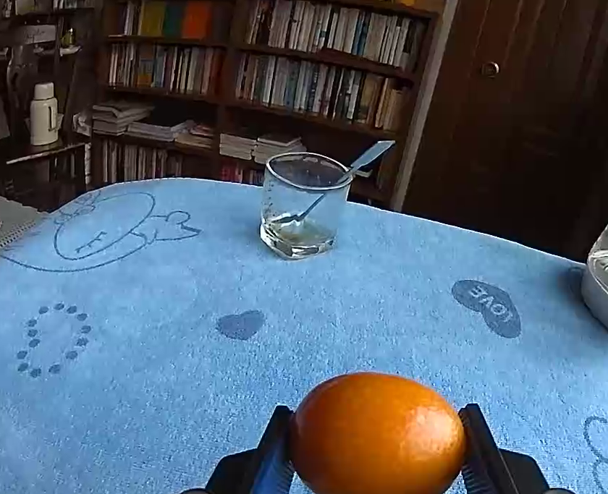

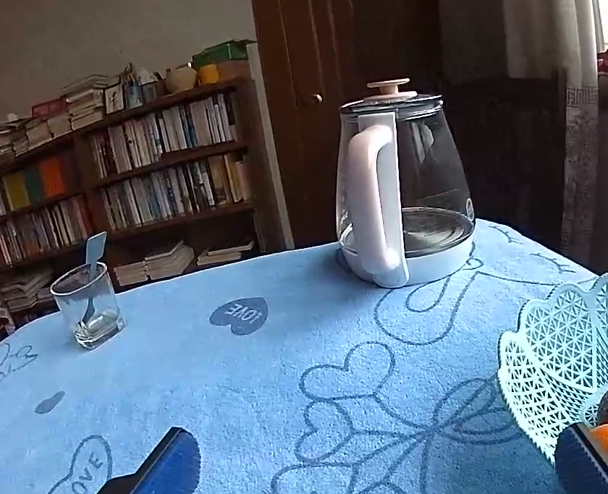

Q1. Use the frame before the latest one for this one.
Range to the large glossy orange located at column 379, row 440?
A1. ~9.0 cm

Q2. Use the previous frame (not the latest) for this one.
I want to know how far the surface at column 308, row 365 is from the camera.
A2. ~27.6 cm

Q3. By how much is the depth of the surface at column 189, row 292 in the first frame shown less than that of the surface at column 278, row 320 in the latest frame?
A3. 10.6 cm

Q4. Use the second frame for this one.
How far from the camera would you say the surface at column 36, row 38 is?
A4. ~184.5 cm

